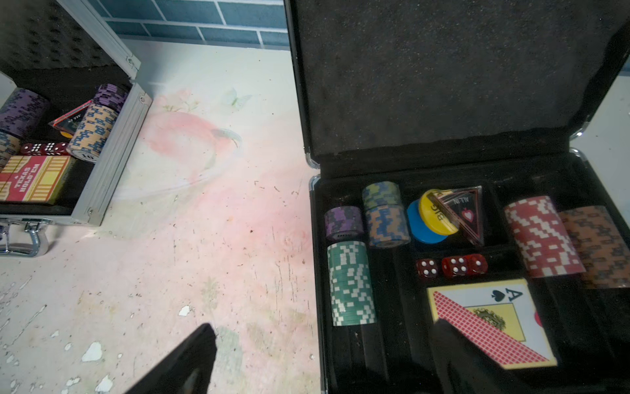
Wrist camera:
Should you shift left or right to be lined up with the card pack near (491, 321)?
right

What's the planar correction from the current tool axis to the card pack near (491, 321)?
15.6cm to the right, 9.0cm down

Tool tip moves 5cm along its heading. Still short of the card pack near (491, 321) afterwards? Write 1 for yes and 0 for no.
1

